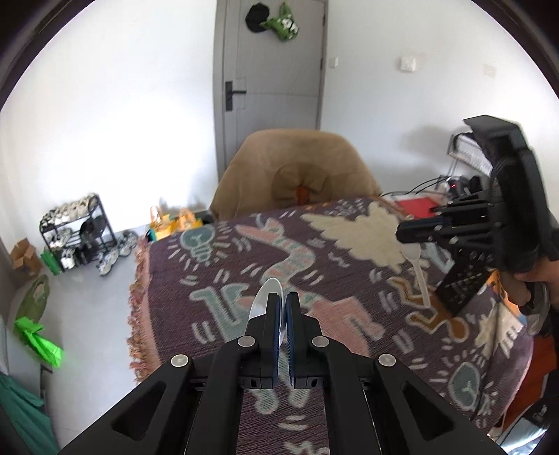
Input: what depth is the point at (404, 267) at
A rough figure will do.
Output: 391 mm
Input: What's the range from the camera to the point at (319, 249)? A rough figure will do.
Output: 430 mm
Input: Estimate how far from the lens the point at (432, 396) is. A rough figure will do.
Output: 39 mm
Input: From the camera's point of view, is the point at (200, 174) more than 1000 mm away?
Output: yes
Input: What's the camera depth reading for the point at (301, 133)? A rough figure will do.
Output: 701 mm
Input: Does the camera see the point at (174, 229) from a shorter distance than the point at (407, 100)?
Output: no
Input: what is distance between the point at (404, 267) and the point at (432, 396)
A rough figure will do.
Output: 412 mm
